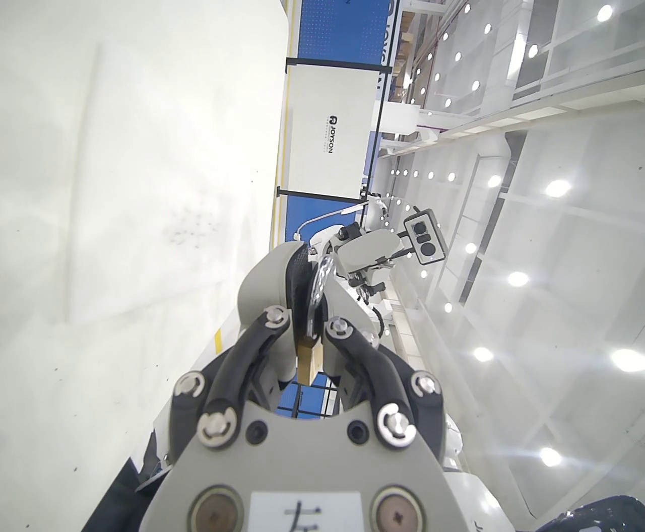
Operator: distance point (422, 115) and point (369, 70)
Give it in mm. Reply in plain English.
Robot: The 3D distance between point (422, 115) and point (369, 70) comes to 5749 millimetres.
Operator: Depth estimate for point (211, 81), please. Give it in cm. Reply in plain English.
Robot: In this image, the depth of point (211, 81) is roughly 27.3 centimetres.
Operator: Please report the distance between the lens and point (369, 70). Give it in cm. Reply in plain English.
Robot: Point (369, 70) is at a depth of 252.9 centimetres.
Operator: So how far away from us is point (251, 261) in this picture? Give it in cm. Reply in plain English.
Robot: From the lens, point (251, 261) is about 58.4 centimetres away.
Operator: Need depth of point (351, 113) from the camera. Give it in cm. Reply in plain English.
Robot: In camera coordinates, point (351, 113) has a depth of 273.2 centimetres.
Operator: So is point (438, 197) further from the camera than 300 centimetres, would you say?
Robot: Yes.
